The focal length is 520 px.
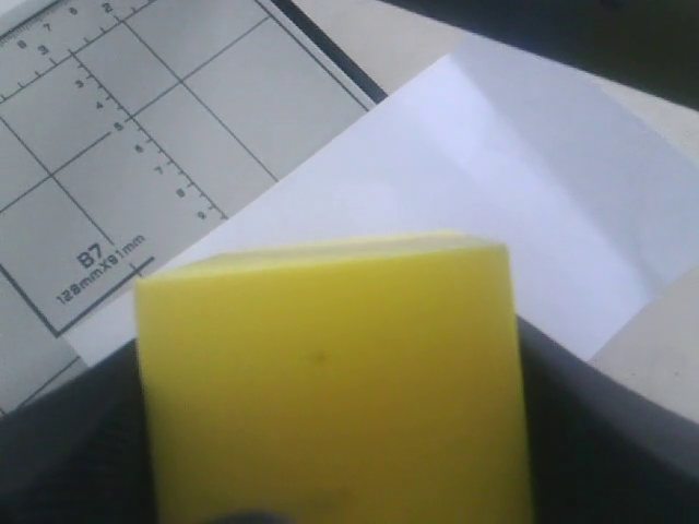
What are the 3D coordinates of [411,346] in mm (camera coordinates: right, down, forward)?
(11, 18, 86)

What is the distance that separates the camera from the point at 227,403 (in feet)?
0.281

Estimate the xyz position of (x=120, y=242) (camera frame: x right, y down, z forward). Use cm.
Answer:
(-6.7, 0.1, 16.0)

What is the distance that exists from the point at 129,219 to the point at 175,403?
88mm

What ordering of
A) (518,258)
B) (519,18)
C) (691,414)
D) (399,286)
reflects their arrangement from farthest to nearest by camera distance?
(691,414) → (518,258) → (519,18) → (399,286)

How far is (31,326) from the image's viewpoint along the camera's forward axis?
0.151m

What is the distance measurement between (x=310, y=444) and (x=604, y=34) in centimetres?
9.3

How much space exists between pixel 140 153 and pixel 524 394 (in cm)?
13.3

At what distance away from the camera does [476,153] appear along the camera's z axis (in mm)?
176

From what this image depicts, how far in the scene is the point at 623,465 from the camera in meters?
0.072

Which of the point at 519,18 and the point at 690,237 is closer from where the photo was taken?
the point at 519,18

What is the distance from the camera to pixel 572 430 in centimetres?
8.3

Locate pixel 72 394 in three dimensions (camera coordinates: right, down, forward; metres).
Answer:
(-0.043, 0.025, 0.085)

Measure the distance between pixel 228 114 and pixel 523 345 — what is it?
0.120 meters

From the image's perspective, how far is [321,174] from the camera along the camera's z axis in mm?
169

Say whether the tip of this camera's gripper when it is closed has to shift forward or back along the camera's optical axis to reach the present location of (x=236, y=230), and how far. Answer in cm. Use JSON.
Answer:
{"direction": "forward", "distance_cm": 4.1}

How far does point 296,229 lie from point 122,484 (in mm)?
93

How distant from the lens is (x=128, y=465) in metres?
0.084

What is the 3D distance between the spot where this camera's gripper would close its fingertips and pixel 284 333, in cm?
4.0

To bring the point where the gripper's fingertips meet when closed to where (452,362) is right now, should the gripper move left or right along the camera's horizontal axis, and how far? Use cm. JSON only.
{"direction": "right", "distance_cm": 1.9}

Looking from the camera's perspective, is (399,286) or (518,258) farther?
(518,258)

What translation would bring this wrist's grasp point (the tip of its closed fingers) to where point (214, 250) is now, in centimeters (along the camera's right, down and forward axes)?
(-3.9, -2.5, 3.9)

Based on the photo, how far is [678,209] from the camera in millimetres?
177

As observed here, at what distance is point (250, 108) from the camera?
0.176 metres

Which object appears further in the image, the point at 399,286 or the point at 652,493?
the point at 399,286

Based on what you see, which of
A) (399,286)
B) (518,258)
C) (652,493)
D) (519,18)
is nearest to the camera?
(652,493)

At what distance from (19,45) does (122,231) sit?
0.075 metres
